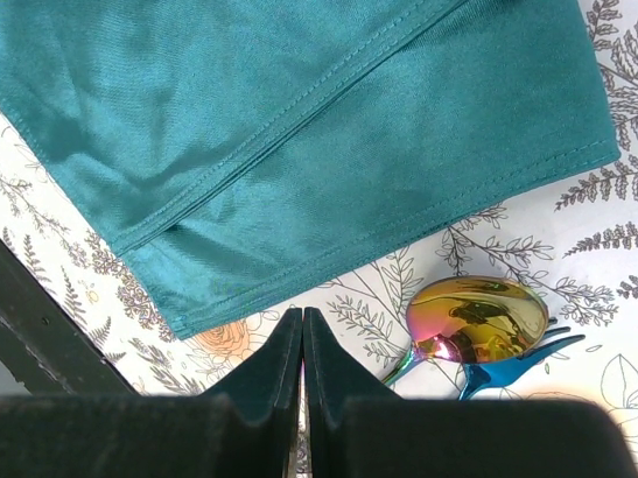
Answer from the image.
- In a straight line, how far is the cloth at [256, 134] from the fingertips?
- approx. 8.1 cm
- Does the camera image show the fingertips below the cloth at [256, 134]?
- yes
